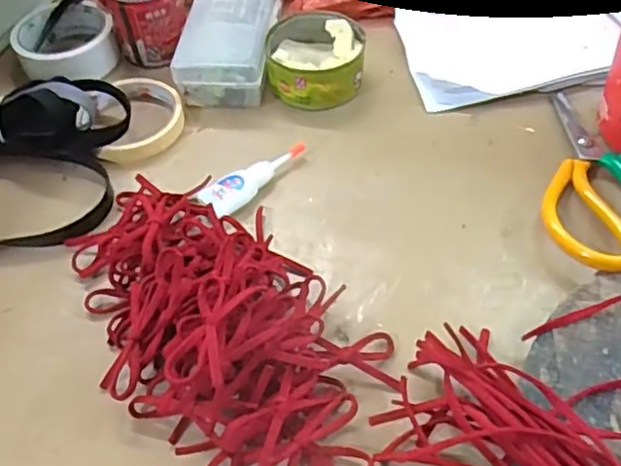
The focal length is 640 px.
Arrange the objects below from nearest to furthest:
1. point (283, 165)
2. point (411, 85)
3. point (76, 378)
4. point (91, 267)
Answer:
point (76, 378) < point (91, 267) < point (283, 165) < point (411, 85)

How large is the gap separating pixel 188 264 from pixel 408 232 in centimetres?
15.4

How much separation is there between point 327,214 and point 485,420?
193 millimetres

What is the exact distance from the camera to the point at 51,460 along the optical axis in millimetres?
360

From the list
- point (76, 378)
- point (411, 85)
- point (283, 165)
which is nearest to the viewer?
point (76, 378)

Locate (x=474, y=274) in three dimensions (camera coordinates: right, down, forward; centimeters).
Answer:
(10.8, 2.8, 41.8)

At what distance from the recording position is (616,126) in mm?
461

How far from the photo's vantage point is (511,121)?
501 millimetres

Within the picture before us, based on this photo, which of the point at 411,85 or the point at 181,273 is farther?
the point at 411,85

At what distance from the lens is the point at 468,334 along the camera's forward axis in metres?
0.39

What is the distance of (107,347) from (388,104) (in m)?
0.29

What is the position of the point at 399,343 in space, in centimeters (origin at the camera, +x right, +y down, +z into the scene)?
(5.6, 6.9, 39.5)

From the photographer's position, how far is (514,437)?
312mm

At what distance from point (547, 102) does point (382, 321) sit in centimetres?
23.7

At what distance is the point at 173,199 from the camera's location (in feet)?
1.48

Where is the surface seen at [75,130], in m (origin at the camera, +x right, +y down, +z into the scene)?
(-0.184, -0.080, 0.498)

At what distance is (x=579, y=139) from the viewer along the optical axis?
0.47 m

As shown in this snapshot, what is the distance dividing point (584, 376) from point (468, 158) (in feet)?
0.63

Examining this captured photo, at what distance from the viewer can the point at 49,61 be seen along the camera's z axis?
0.55 metres

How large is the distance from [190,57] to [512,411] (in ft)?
1.18

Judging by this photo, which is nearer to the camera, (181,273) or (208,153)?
(181,273)

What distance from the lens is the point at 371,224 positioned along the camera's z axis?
45.3 cm

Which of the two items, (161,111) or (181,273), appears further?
(161,111)
